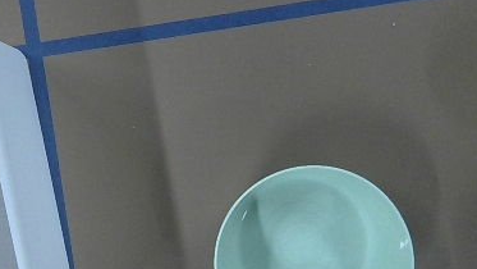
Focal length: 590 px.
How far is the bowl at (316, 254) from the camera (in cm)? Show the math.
Real size ≈ 12.3 cm
Opposite edges: (214, 263), (413, 263)
Size in the image = 413 - 214 = 199 px
Depth = focal length * real size / size in the image = 590 * 12.3 / 199 = 36.5 cm
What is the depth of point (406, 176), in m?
0.401
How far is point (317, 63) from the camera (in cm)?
39.8
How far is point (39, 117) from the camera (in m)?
0.403
